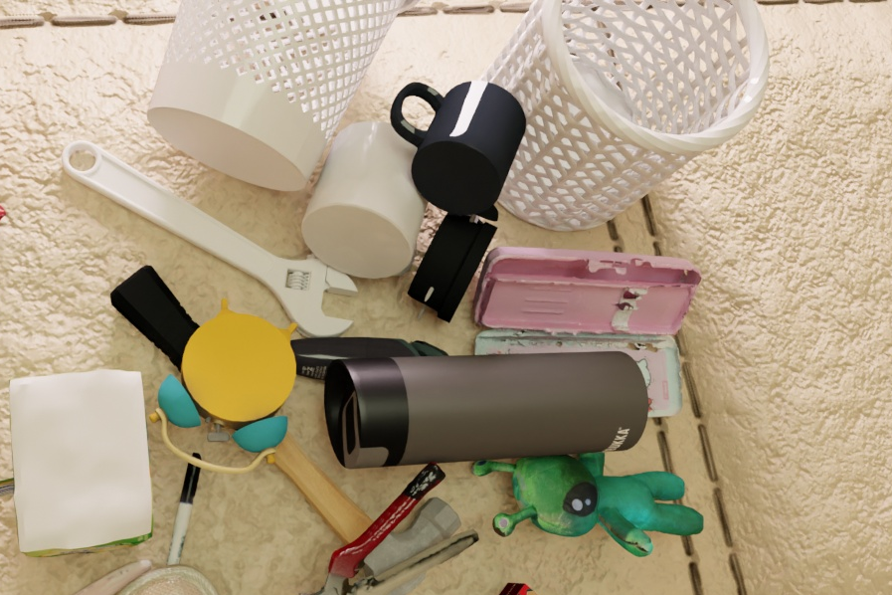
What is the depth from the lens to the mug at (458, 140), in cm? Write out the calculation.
Edges: (391, 125), (526, 125)
Actual span parallel to the image plane ≈ 10.5 cm
Span in pixels = 526 - 391 = 135 px
Focal length ≈ 910 px
Depth = focal length · actual span / span in pixels = 910 · 10.5 / 135 = 70.8 cm
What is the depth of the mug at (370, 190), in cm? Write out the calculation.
Edges: (366, 121), (366, 279)
Actual span parallel to the image plane ≈ 13.1 cm
Span in pixels = 279 - 121 = 158 px
Depth = focal length · actual span / span in pixels = 910 · 13.1 / 158 = 75.4 cm
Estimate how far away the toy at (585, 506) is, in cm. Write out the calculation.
Edges: (475, 475), (692, 509)
Actual span parallel to the image plane ≈ 18.3 cm
Span in pixels = √((692 - 475)² + (509 - 475)²) = 220 px
Depth = focal length · actual span / span in pixels = 910 · 18.3 / 220 = 75.7 cm
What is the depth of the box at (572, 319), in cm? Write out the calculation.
Edges: (473, 307), (689, 307)
Actual span parallel to the image plane ≈ 19.0 cm
Span in pixels = 689 - 473 = 216 px
Depth = focal length · actual span / span in pixels = 910 · 19.0 / 216 = 80.0 cm
